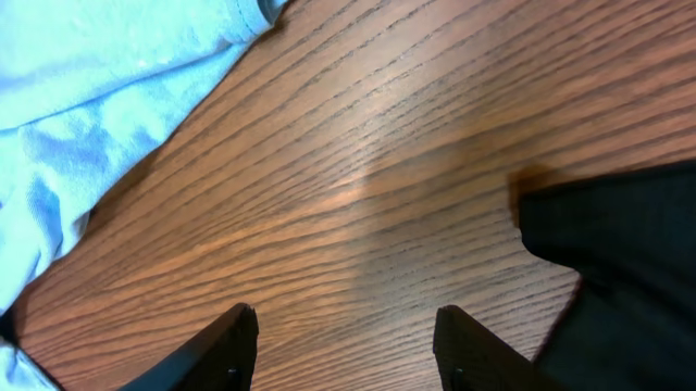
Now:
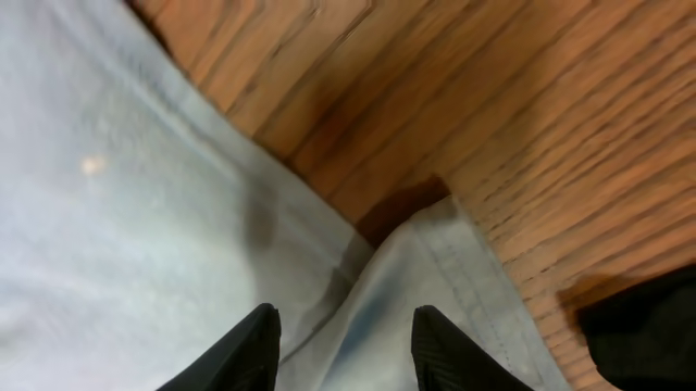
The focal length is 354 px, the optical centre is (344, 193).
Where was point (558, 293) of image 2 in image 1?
[508, 174]
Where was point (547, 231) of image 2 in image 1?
[510, 116]
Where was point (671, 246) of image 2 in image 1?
[602, 153]
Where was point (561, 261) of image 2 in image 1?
[515, 144]
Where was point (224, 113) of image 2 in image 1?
out of view
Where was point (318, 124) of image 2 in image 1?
out of view
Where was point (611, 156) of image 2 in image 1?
[571, 64]
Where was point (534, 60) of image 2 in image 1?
out of view
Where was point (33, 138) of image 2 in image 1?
out of view
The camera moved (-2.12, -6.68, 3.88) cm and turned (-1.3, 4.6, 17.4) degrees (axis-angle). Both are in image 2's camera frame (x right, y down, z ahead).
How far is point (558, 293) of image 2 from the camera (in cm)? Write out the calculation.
Match in image 1: (508, 174)
Lens distortion: small
Corrected for the turn = (508, 174) rotated by (1.3, -4.6, -17.4) degrees = (462, 124)
Parallax in y = 124 - 293 = -169 px
Pixels from centre = 124 - 193 = -69 px
Depth = (focal length * move down - pixels from centre * move ahead) / parallax = (354 * (-6.68) - (-69) * 3.88) / (-169) = (-2364.72 - (-267.72)) / (-169) = -2097 / (-169) = 12.4 cm
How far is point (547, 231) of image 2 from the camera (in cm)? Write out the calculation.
Match in image 1: (510, 116)
Lens distortion: small
Corrected for the turn = (510, 116) rotated by (1.3, -4.6, -17.4) degrees = (447, 69)
Parallax in y = 69 - 231 = -162 px
Pixels from centre = 69 - 193 = -124 px
Depth = (focal length * move down - pixels from centre * move ahead) / parallax = (354 * (-6.68) - (-124) * 3.88) / (-162) = (-2364.72 - (-481.12)) / (-162) = -1883.6 / (-162) = 11.6 cm
